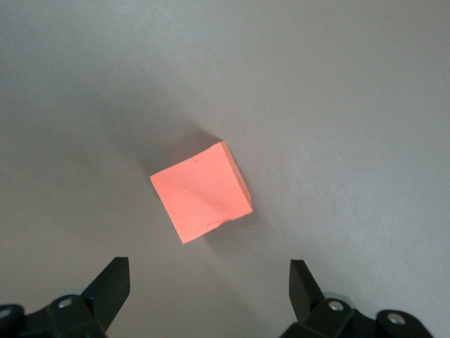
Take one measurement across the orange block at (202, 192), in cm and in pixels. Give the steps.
True size: about 5.5 cm
Endpoints: (186, 159), (219, 225)
Size in pixels = sqrt((219 - 186)^2 + (225 - 159)^2) = 74 px
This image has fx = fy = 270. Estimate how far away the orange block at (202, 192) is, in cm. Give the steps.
Distance = focal length * true size / size in pixels = 270 * 5.5 / 74 = 20.1 cm
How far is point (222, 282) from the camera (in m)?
0.275
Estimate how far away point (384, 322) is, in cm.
9.4
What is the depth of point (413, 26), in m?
0.239
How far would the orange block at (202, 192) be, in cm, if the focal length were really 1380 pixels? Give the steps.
Distance = focal length * true size / size in pixels = 1380 * 5.5 / 74 = 102.6 cm
